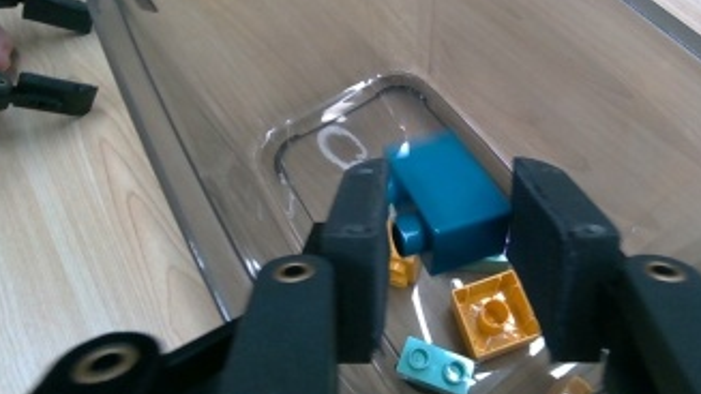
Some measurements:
Input: What depth does the camera see the light teal plate at? In inches, please.
Output: Somewhere near 8.0in.
Input: From this photo, how wide is the light teal plate? In inches, please.
Output: Looks like 0.8in.
Input: Next, the distance between the orange brick at (491, 315) and the light teal plate at (438, 365). In inches, please.
Output: Just about 1.3in.
Input: how long is the light teal plate actually, not in the image
In inches, please.
Output: close to 1.4in
